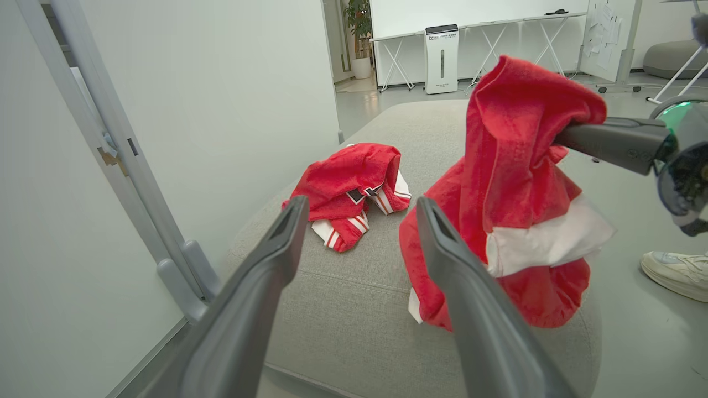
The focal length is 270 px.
> Of the two, pixel <281, 180> and pixel <651, 354>, which one is farther back?
pixel <281, 180>
> What's the distance to pixel <367, 154> from the camera position (meters)?
0.368 m
> Pixel <241, 26> — depth (meters)?
0.722 m
> If you measured from the camera, how much farther would pixel <418, 20> be than pixel <105, 241> (meters)?
2.720 m
> From this vantage point, how far off is pixel <435, 342> (meters)?
0.296 m
